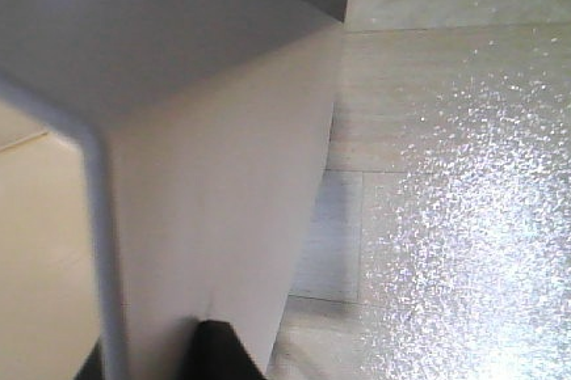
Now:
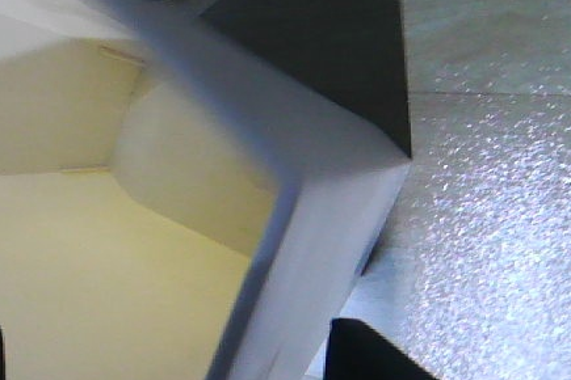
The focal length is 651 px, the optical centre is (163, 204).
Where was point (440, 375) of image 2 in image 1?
[397, 292]
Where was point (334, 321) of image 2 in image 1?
on the gripper
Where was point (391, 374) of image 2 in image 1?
on the gripper
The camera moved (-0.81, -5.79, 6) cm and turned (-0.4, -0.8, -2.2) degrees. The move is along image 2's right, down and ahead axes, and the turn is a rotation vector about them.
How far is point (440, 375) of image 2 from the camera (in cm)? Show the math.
Match in image 1: (397, 292)
Lens distortion: small
Without the rotation = (397, 292) rotated by (0.4, 0.8, 2.2) degrees = (404, 297)
Shift in y = 297 − 375 = -78 px
Pixels from centre = 297 − 204 = 93 px
Depth = (focal length × move down − pixels from centre × move ahead) / shift = (651 × (-5.79) − 93 × 6) / (-78) = (-3769.29 − 558) / (-78) = -4327.29 / (-78) = 55.5 cm
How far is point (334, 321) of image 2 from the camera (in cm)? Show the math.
Match in image 1: it moves with the camera, so can't triangulate
Depth ≈ 12.6 cm
